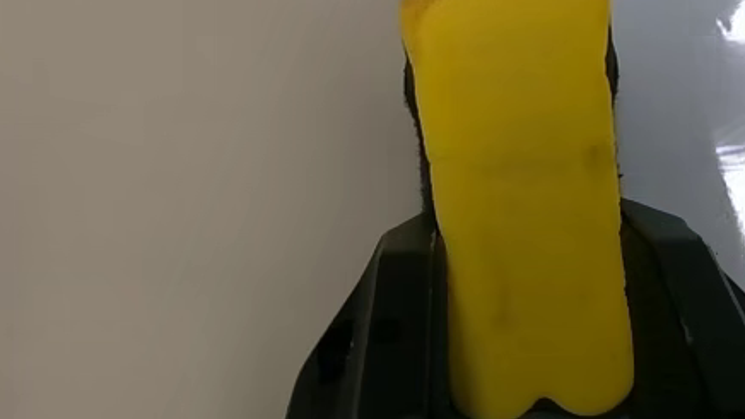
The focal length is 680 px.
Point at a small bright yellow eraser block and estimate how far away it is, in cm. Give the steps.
Location: (506, 53)
Endpoints: (434, 199), (618, 185)
Apparent span = √((618 − 434)² + (199 − 185)²) = 185 px
Physical span ≈ 2.3 cm
Depth = focal length × physical span ÷ apparent span = 680 × 2.3 ÷ 185 = 8.5 cm
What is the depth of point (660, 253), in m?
0.08
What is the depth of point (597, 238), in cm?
8.3
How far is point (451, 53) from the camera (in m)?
0.09
